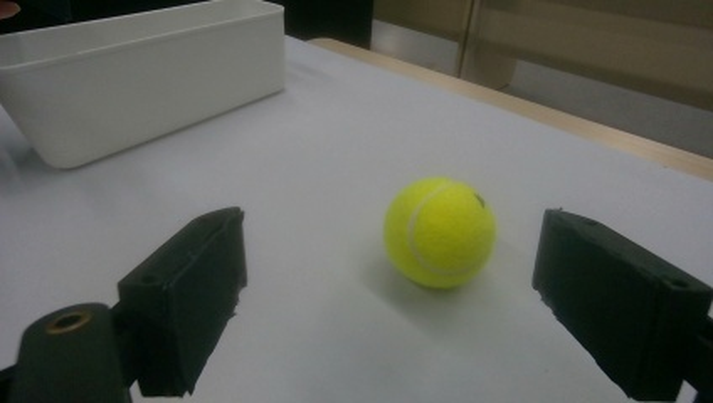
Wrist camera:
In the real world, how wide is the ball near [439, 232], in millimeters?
63 mm
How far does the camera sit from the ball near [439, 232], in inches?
7.7 in
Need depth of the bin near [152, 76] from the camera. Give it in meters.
0.335 m
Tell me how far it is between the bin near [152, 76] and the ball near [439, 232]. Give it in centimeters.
30.2 cm
